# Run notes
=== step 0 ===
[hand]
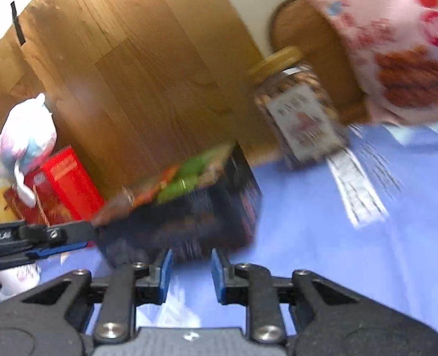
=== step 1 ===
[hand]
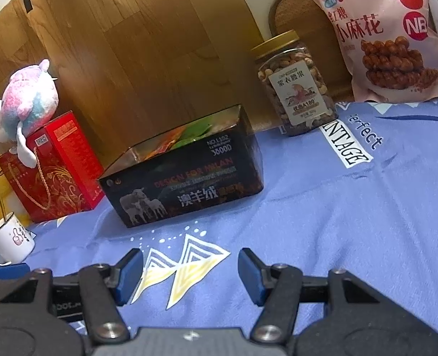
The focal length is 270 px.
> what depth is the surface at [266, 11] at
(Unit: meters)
0.401
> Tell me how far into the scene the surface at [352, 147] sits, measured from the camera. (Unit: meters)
0.292
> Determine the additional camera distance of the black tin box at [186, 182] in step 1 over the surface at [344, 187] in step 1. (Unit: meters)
0.075
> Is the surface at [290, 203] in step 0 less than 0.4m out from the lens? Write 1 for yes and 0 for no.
1
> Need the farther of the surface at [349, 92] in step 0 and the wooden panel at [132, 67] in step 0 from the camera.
wooden panel at [132, 67] in step 0
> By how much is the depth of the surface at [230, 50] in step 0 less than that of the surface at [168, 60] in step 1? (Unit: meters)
0.061
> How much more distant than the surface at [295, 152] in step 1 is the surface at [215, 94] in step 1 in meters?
0.134
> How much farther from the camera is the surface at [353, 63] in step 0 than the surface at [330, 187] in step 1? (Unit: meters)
0.065
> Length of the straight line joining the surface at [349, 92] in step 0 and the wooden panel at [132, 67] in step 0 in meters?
0.376
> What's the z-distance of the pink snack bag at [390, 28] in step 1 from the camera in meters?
0.264
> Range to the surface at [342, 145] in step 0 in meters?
0.332
